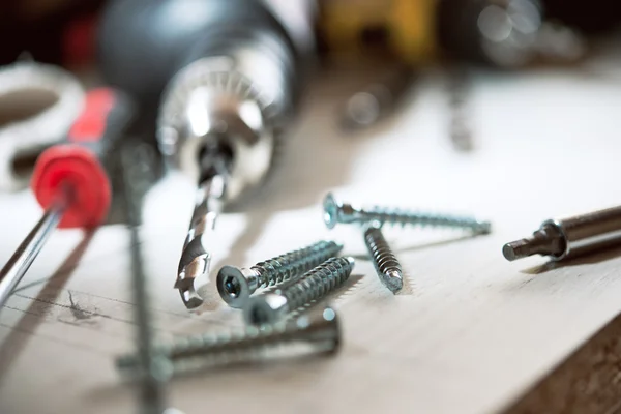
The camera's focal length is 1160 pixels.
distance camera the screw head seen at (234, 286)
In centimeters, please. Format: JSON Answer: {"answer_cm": 29.0}
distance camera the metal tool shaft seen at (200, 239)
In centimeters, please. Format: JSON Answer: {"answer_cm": 31.0}
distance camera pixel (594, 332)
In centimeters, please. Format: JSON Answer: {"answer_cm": 26.9}
